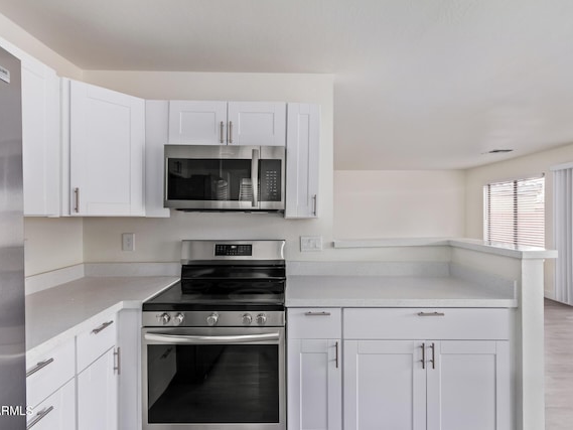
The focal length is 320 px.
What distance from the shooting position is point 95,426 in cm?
147

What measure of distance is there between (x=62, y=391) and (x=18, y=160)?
3.06 feet

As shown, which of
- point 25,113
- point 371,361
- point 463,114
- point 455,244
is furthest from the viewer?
point 463,114

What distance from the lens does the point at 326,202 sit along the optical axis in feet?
7.86

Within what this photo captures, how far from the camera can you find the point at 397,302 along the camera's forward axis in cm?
174

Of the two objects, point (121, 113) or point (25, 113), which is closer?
point (25, 113)

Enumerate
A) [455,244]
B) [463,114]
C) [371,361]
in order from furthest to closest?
[463,114] > [455,244] > [371,361]

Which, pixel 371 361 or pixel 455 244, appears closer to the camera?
pixel 371 361

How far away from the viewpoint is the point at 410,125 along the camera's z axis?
12.7ft

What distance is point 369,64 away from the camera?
7.28 feet

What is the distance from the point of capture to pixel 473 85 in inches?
102

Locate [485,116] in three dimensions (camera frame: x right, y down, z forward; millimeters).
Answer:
(2113, -1045, 3435)

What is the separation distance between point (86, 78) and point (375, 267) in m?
2.53

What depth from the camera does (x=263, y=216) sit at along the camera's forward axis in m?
2.35

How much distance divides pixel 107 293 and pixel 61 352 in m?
0.60

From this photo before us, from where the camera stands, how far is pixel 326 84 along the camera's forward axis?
2362mm

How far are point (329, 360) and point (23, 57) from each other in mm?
2056

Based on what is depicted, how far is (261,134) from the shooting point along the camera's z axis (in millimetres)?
2071

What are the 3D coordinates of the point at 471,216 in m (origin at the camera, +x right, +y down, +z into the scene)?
(4.36, 0.03, 7.63)

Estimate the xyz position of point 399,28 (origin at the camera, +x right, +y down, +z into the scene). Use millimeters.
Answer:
(625, -1032, 1793)

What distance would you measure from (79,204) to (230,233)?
37.6 inches

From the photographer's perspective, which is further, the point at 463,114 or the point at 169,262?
the point at 463,114

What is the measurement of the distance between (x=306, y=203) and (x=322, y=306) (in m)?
0.69
